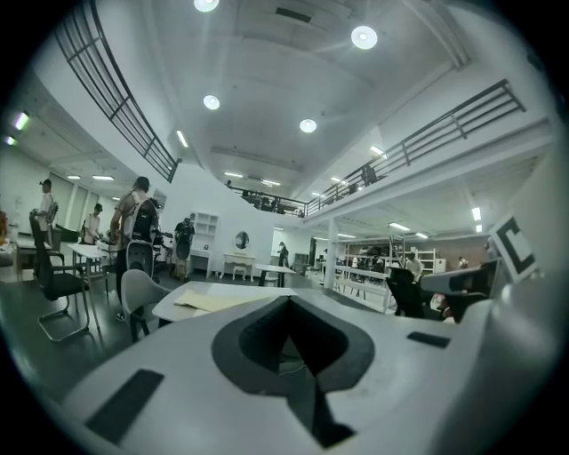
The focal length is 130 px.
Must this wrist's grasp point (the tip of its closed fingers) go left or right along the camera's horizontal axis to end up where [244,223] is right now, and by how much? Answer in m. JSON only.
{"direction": "left", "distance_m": 1.461}

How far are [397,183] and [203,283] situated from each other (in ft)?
11.445

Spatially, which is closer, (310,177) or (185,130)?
(185,130)

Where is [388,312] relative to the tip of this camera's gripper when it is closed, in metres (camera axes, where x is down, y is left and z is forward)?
(1.738, -2.096, 2.049)

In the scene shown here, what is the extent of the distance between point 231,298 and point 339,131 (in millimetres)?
5996

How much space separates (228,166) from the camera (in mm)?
7794

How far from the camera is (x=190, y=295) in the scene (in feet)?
2.190

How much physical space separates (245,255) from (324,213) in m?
3.175

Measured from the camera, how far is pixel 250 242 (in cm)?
444.6

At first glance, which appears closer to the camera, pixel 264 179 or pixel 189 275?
pixel 189 275

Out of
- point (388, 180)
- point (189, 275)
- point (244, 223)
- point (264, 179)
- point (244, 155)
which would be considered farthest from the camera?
point (264, 179)

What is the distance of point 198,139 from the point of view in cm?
525.3

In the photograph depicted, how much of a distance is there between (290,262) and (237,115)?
740.4 centimetres

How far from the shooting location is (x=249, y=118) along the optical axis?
178.56 inches

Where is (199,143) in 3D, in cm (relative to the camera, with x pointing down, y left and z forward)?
(-423.8, 444.5, 545.4)

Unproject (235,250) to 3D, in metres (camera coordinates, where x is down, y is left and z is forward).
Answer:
(0.754, 1.718, 4.218)

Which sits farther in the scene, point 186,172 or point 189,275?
point 186,172

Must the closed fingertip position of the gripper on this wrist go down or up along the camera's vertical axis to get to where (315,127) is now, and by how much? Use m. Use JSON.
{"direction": "up", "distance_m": 3.126}

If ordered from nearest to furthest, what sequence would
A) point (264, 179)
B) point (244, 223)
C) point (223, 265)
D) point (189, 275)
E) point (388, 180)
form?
point (388, 180)
point (189, 275)
point (223, 265)
point (244, 223)
point (264, 179)

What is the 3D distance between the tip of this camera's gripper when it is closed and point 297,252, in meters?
7.448

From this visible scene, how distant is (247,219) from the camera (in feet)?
14.838

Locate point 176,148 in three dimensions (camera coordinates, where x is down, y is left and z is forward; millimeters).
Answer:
(-4126, 5835, 5289)

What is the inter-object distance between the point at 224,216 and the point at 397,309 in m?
4.791

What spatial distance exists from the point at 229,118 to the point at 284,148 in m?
2.847

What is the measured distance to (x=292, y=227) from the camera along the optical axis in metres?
6.669

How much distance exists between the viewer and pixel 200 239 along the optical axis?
153.59 inches

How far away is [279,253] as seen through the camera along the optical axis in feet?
22.642
